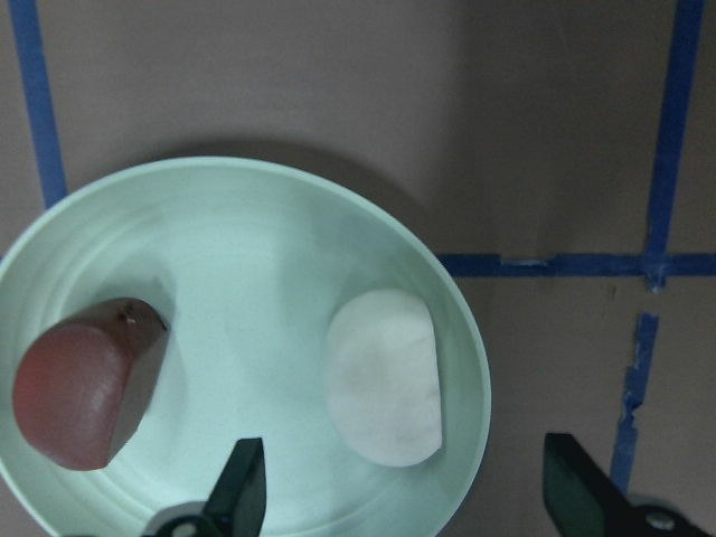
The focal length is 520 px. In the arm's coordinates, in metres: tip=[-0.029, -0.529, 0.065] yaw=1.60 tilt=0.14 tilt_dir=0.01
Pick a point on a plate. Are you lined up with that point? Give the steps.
Plate: at (247, 252)
Going straight down, the gripper lands at: (396, 413)
Error right in the image ~ -0.056 m
Error up in the image ~ 0.053 m
Image right, in the arm's axes = (cos(yaw), sin(yaw)) = (cos(1.60), sin(1.60)) = (-0.029, 1.000)
Image up, in the arm's axes = (-sin(yaw), cos(yaw)) = (-1.000, -0.029)
Move = error right * image right + error up * image up = -0.056 * (-0.029, 1.000) + 0.053 * (-1.000, -0.029) = (-0.051, -0.058) m
New position = tip + move = (-0.029, -0.529) + (-0.051, -0.058) = (-0.080, -0.587) m
Distance to move = sqrt((-0.051)**2 + (-0.058)**2) = 0.077 m
Lined up (within 0.02 m)? 0.077 >= 0.02, so no
